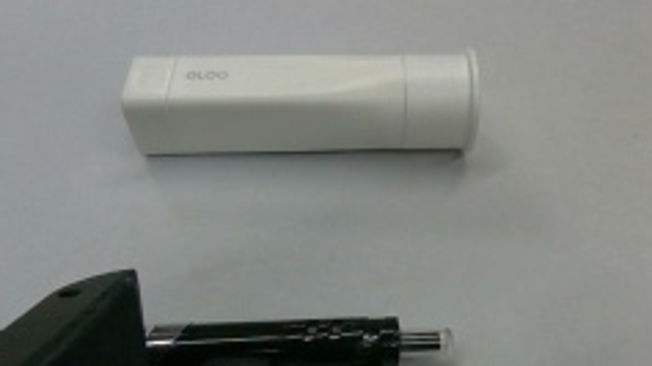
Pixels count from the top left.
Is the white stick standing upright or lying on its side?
Lying on its side
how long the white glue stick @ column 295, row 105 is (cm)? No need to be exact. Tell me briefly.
Estimated 9cm.
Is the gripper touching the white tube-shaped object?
No, it isn't touching it
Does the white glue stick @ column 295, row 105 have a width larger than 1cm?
yes
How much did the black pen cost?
I can't tell the pen's price from this photo.
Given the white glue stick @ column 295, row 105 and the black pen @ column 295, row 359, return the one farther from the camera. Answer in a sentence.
I think the white glue stick.
